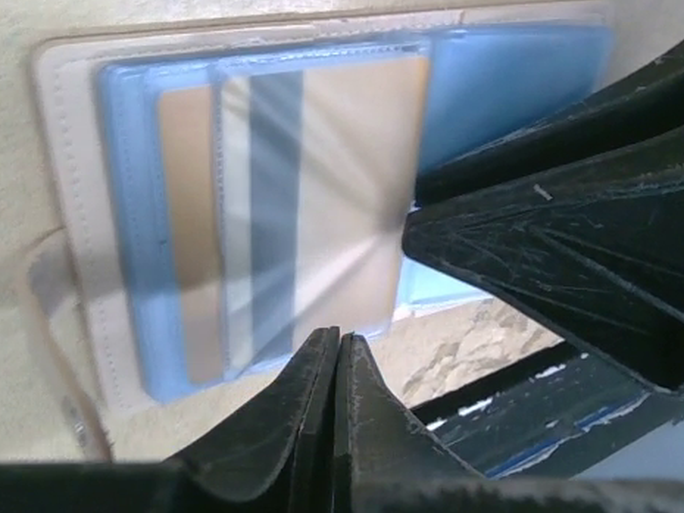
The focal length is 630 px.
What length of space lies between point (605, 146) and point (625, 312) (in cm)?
4.3

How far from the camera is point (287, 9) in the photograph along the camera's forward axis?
14.0cm

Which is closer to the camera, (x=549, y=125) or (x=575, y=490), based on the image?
(x=575, y=490)

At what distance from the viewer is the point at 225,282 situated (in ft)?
0.563

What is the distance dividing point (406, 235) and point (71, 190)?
8.2cm

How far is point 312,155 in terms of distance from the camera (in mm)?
163

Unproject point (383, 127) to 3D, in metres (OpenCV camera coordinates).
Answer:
(0.011, -0.035, 0.168)

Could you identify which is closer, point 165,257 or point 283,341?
point 165,257

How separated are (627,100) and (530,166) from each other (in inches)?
1.17

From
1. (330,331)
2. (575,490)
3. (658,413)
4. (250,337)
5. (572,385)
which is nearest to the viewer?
(575,490)

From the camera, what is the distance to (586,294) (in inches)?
6.32

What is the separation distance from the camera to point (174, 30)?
131mm

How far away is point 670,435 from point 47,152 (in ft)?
1.471

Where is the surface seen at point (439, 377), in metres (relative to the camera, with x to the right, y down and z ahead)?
(0.040, 0.049, 0.258)

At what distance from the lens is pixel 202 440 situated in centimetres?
8.6

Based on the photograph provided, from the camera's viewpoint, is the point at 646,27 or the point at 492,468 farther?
the point at 492,468

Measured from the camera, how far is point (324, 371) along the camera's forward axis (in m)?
0.114

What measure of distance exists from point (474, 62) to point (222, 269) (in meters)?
0.089

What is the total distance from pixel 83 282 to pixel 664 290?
13.9 cm

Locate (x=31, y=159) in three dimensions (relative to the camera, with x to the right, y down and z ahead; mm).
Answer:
(-64, -20, 132)

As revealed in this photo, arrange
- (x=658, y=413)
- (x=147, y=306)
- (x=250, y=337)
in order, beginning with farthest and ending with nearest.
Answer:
(x=658, y=413) > (x=250, y=337) > (x=147, y=306)

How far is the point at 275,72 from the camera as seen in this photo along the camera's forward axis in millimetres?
145

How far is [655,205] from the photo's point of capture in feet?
0.457
